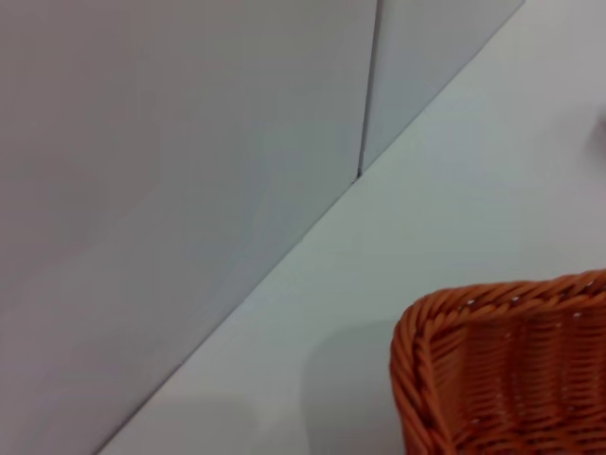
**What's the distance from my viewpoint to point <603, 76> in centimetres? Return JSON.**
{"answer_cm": 44.1}

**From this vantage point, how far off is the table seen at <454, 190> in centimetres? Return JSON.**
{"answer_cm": 38.2}

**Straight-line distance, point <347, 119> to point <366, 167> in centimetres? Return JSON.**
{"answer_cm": 7.9}

